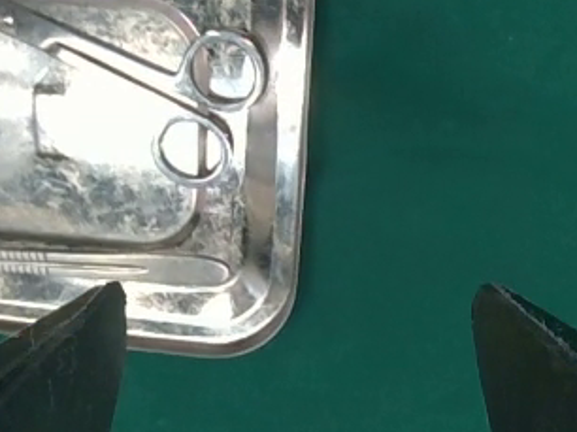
Depth to the spot at (342, 49), please. Measure in inches. Digits only.
Answer: 9.7
Where along the depth axis is the spot at (74, 353), counting from the camera? Measure in inches. Digits only.
Answer: 4.6
Estimate how far from the lens the spot at (310, 280) is. Measure in inches. Digits only.
Answer: 10.9
Can you tell how far the spot at (31, 116) is from the camera? Measure in inches. Digits only.
Answer: 10.5
So how far is the spot at (31, 116) from the spot at (310, 280)? Measure in inches. Digits only.
Answer: 4.6
What distance separates the spot at (455, 187) from the camera? Measure in inches. Digits only.
Answer: 10.1
